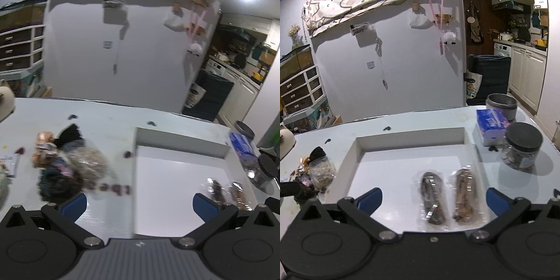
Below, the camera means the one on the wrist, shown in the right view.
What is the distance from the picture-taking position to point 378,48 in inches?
39.79

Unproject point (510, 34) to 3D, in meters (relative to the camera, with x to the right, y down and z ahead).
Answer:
(1.553, -1.951, 2.077)

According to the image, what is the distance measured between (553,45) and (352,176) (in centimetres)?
201.9

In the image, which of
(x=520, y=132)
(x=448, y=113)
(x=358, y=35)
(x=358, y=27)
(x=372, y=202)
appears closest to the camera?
(x=372, y=202)

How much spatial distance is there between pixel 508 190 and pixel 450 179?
137 millimetres

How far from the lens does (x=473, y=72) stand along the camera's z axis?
1163 mm

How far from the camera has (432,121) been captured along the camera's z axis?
0.565 metres

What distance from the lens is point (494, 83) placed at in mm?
1199

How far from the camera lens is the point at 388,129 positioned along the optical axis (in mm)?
567

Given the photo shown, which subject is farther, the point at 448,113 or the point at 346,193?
the point at 448,113

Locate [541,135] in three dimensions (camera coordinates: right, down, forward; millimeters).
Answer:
(293, -15, 307)

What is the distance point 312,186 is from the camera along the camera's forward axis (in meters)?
0.368

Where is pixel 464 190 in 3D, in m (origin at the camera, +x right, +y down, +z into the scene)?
(0.085, 0.100, 0.296)

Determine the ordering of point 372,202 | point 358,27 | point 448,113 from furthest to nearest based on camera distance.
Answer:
point 358,27
point 448,113
point 372,202

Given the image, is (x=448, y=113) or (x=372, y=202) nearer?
(x=372, y=202)

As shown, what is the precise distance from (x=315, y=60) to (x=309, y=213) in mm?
1441

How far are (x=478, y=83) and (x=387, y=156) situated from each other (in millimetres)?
1066

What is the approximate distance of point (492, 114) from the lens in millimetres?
439

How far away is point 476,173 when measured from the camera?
1.012ft

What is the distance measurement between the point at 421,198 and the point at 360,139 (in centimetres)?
26.4

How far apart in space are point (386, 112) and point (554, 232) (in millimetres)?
1365

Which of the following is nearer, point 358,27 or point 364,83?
point 358,27

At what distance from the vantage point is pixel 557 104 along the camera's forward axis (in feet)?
3.948
